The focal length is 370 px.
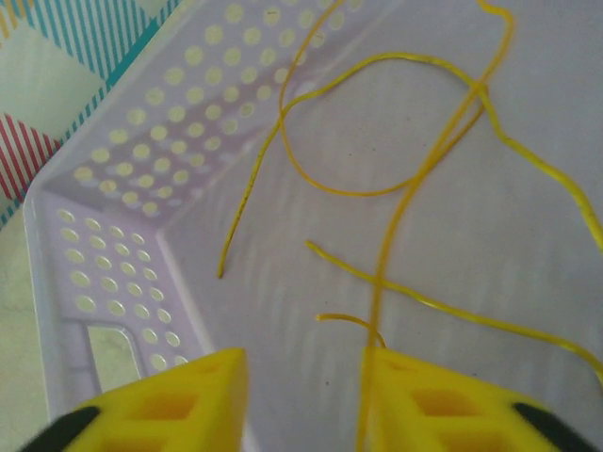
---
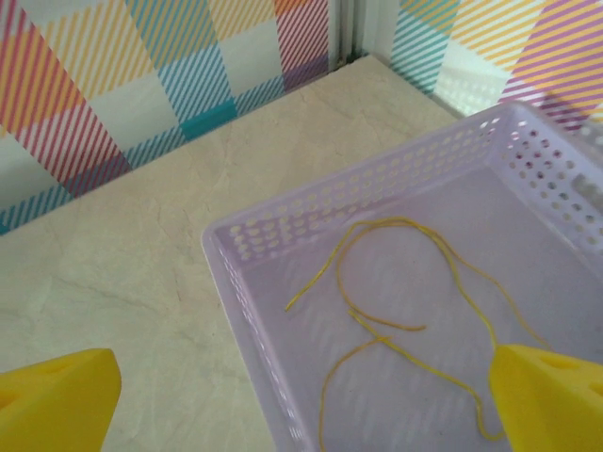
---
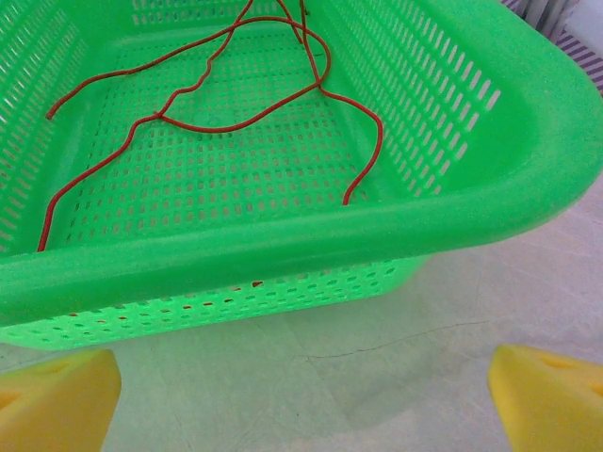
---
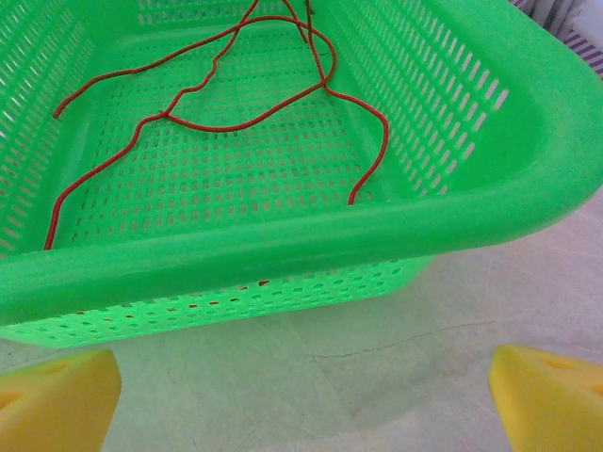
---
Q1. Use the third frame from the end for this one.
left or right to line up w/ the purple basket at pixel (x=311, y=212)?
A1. right

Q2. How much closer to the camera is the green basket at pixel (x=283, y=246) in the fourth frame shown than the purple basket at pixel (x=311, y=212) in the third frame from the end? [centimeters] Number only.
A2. 26.6

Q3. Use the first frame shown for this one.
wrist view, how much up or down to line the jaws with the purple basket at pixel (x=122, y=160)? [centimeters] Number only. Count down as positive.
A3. -1.5

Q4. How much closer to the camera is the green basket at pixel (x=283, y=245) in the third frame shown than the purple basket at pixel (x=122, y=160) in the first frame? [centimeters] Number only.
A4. 12.0

